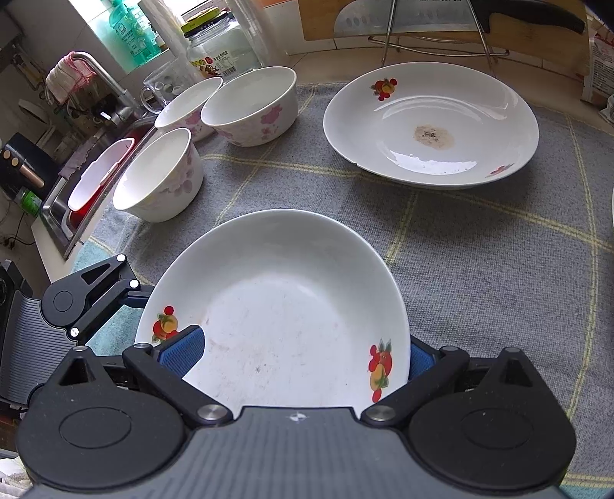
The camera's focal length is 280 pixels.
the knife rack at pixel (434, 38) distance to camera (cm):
21
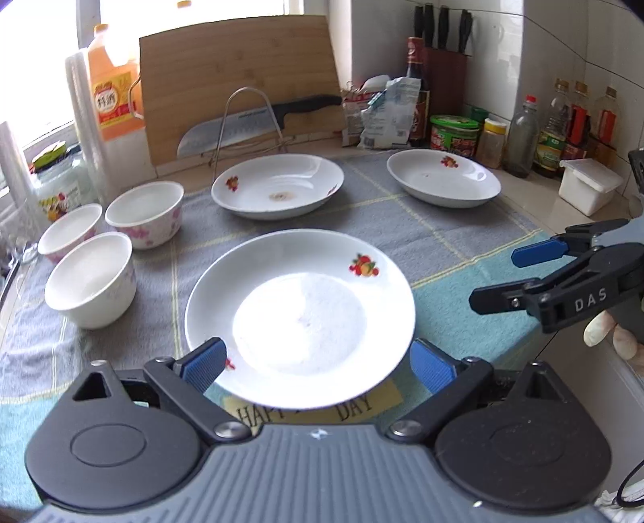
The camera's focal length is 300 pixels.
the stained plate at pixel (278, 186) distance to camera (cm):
43
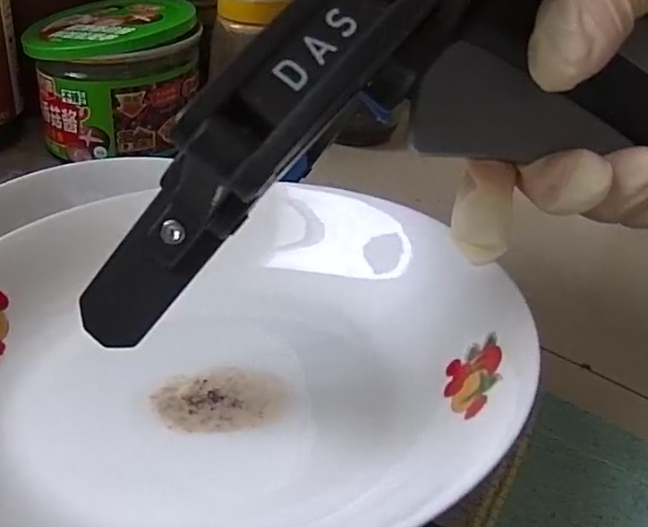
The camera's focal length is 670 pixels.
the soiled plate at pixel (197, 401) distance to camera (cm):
17
